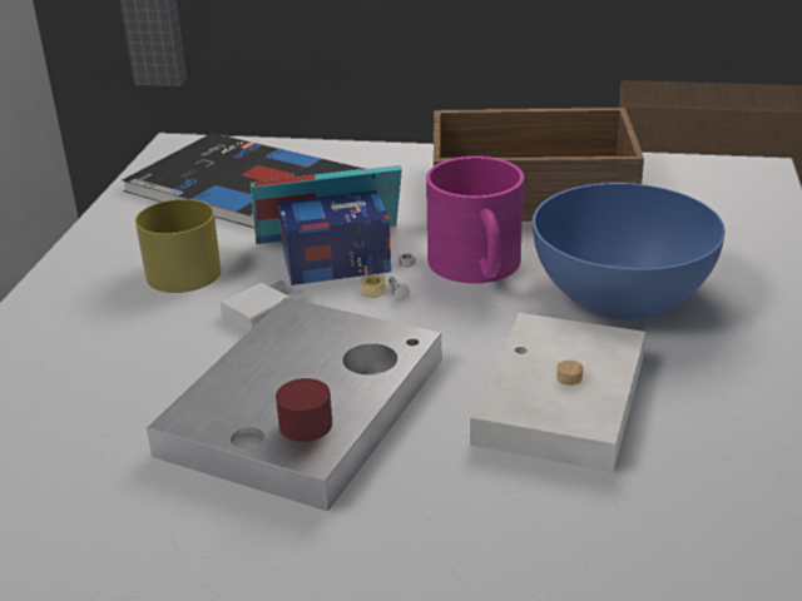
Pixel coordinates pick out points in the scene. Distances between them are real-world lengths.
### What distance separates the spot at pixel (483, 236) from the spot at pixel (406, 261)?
3.1 in.

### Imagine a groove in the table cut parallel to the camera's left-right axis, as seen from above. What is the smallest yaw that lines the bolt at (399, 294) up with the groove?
69°.

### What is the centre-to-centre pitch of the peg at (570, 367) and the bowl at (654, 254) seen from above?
6.4 in.

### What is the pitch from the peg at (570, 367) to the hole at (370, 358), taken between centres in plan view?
5.5 in.

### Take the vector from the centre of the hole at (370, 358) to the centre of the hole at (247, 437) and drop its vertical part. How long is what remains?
4.5 in.

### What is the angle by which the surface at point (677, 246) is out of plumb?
34°.

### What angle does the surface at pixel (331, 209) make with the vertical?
90°.

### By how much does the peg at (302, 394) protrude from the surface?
1.0 in.

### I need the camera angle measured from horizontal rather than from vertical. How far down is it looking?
31°.

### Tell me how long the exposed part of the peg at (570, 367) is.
0.3 in.

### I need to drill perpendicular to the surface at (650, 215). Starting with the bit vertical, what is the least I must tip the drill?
70°.

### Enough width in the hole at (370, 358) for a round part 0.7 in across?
Yes.

